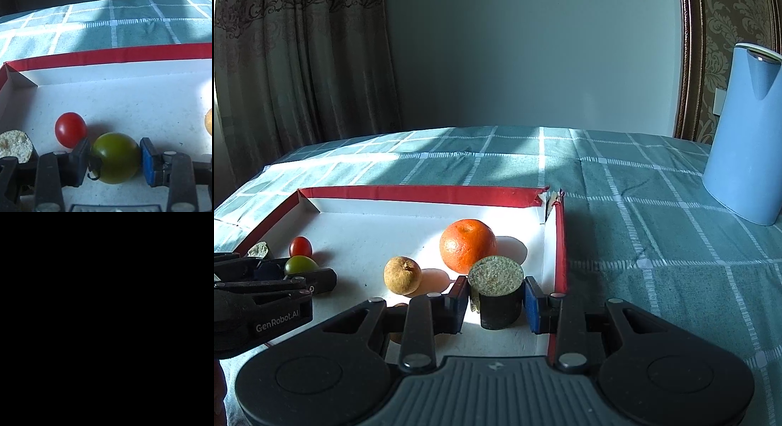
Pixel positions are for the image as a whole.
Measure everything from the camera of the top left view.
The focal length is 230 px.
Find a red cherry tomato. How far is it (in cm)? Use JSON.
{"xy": [70, 129], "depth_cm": 16.5}
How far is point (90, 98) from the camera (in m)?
0.227
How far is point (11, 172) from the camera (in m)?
0.079
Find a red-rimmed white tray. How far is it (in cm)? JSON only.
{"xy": [140, 55], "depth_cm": 24.0}
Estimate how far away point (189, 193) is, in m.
0.067
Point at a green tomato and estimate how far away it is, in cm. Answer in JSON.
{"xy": [116, 162], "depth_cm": 13.1}
